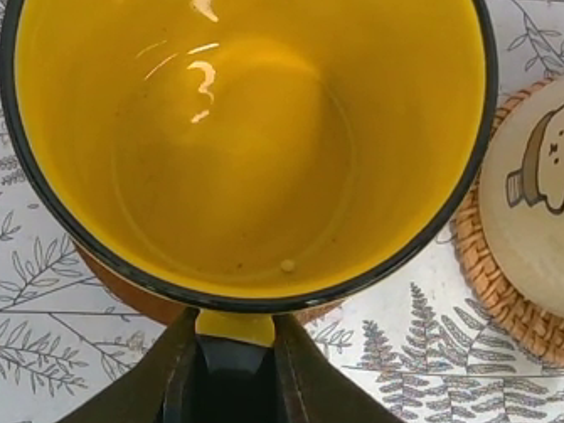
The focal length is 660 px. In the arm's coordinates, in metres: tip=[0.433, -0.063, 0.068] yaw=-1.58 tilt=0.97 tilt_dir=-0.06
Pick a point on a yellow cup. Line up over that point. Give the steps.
Yellow cup: pixel (250, 46)
Spot straight below the gripper: (235, 323)
Error right in the picture ≈ 0.004 m
Error up in the picture ≈ 0.073 m
Picture right, in the arm's axes = (cos(yaw), sin(yaw)) = (cos(-1.58), sin(-1.58)) = (-0.009, -1.000)
Picture up, in the arm's axes = (-sin(yaw), cos(yaw)) = (1.000, -0.009)
Move = error right × picture right + error up × picture up = 0.004 × (-0.009, -1.000) + 0.073 × (1.000, -0.009) = (0.073, -0.005) m
Target = tip + move = (0.433, -0.063) + (0.073, -0.005) = (0.506, -0.068) m
Distance to move = √(0.073² + (-0.005)²) = 0.073 m
Lined up before moving (within 0.02 m)? 0.073 ≥ 0.02, so no
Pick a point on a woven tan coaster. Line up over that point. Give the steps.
Woven tan coaster: pixel (548, 334)
Spot straight below the gripper: (235, 323)
Error right in the picture ≈ 0.102 m
Error up in the picture ≈ -0.005 m
Picture right, in the arm's axes = (cos(yaw), sin(yaw)) = (cos(-1.58), sin(-1.58)) = (-0.009, -1.000)
Picture up, in the arm's axes = (-sin(yaw), cos(yaw)) = (1.000, -0.009)
Move = error right × picture right + error up × picture up = 0.102 × (-0.009, -1.000) + (-0.005) × (1.000, -0.009) = (-0.006, -0.102) m
Target = tip + move = (0.433, -0.063) + (-0.006, -0.102) = (0.427, -0.165) m
Distance to move = √((-0.006)² + (-0.102)²) = 0.102 m
Lined up before moving (within 0.02 m)? 0.102 ≥ 0.02, so no
